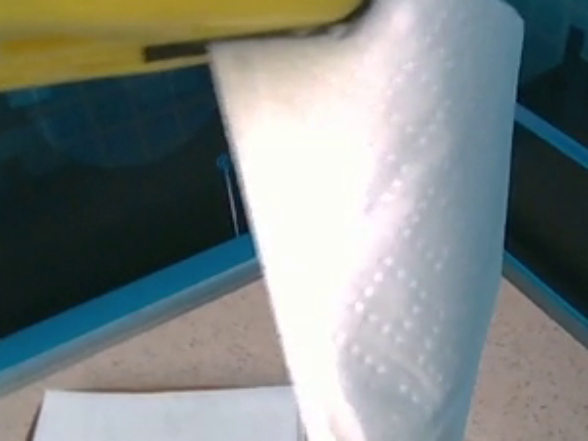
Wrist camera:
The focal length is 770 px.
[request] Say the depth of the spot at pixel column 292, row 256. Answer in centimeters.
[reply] It's about 7 centimeters away.
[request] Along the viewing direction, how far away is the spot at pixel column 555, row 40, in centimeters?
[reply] Somewhere near 65 centimeters.
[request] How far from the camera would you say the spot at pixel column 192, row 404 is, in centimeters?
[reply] The depth is 59 centimeters.
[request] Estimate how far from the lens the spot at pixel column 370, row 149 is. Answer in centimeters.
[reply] It's about 7 centimeters away.
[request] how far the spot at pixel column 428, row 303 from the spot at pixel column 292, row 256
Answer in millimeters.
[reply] It comes to 14 millimeters.
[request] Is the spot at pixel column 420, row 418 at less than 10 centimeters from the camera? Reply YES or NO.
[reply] YES
